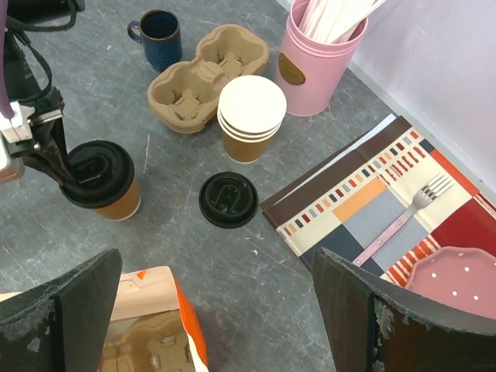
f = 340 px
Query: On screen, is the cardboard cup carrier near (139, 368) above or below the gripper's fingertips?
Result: Below.
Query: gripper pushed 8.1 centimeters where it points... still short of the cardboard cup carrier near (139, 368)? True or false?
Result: False.
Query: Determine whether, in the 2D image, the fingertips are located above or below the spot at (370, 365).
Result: Above.
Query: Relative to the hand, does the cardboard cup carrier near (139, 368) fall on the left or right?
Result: left
